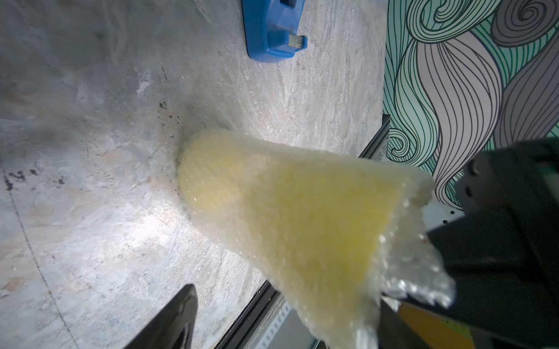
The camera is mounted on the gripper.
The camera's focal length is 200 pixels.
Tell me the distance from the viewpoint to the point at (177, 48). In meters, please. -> Roughly 0.159 m.
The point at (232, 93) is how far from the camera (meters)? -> Roughly 0.204 m.
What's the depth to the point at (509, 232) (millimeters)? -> Roughly 85 mm.
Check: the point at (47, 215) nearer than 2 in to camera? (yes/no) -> No.
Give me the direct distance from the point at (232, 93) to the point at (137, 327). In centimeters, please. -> Roughly 22.9 cm.
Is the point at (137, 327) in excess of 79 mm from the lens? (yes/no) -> Yes.
